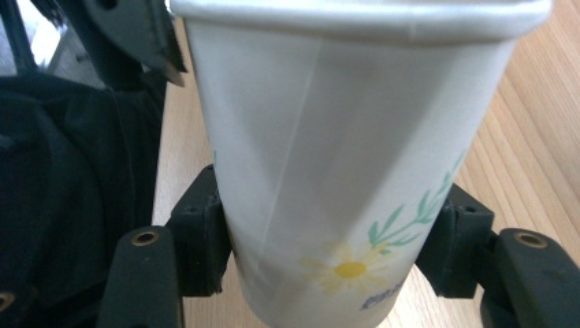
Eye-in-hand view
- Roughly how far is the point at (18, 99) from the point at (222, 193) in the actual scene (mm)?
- Around 285mm.
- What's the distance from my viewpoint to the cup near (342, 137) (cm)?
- Around 4.8cm.
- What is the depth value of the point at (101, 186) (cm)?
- Around 22.0cm.
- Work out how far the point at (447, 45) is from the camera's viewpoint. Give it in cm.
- Around 4.0cm.
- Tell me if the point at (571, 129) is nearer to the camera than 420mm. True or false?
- True.
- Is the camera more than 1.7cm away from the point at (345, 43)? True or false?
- True.
